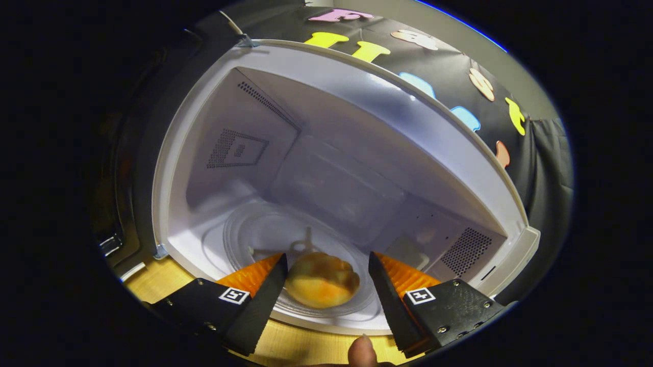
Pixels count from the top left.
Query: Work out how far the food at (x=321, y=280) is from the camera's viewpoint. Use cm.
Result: 11.0
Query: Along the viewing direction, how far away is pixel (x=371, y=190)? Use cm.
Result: 31.4
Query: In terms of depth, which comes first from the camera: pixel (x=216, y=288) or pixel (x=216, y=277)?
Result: pixel (x=216, y=288)
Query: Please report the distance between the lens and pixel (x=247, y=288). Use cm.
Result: 7.8
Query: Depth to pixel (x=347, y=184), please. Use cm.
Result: 31.7
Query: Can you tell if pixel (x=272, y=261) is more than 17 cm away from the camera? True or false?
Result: False
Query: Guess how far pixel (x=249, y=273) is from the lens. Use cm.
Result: 9.6
